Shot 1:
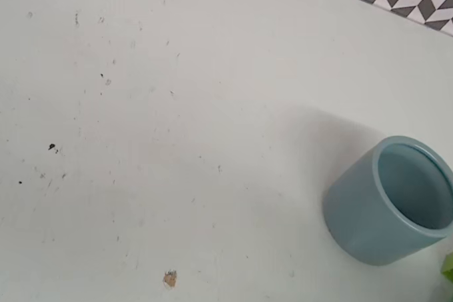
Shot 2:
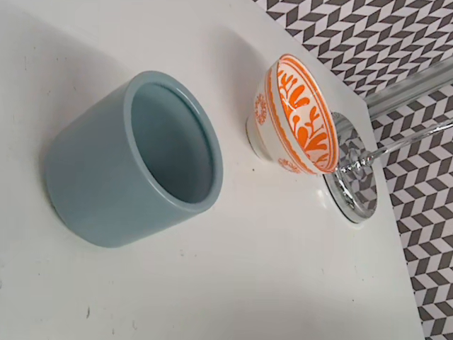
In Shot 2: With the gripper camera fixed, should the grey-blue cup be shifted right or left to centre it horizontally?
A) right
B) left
A)
